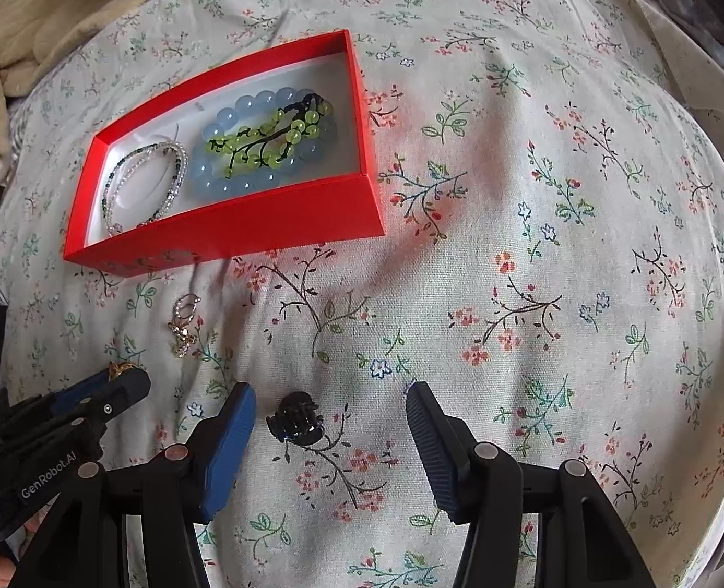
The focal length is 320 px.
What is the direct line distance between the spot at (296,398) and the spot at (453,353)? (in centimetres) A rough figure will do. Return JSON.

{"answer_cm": 7}

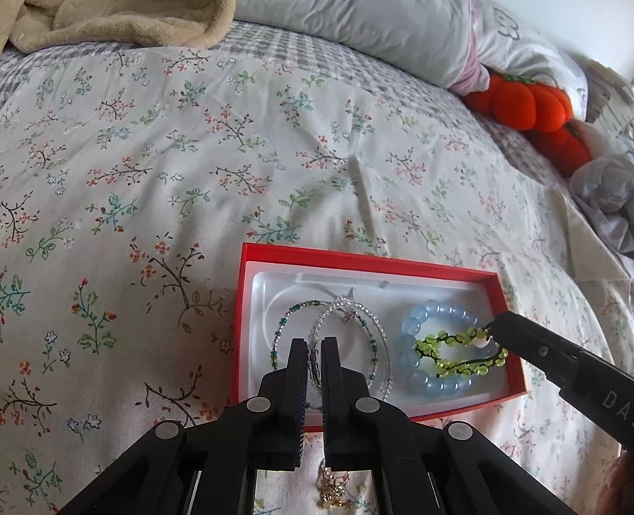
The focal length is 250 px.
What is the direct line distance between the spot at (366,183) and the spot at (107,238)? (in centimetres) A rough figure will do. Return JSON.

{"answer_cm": 25}

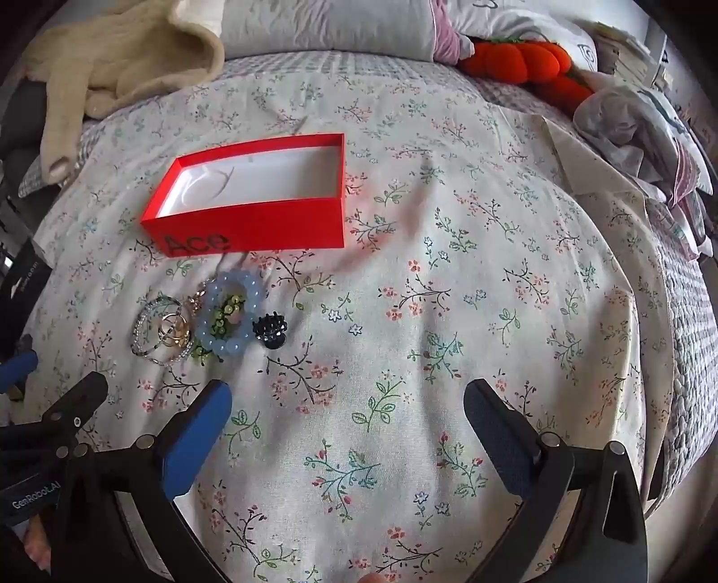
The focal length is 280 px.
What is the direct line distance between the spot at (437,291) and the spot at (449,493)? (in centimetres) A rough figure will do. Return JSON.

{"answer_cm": 15}

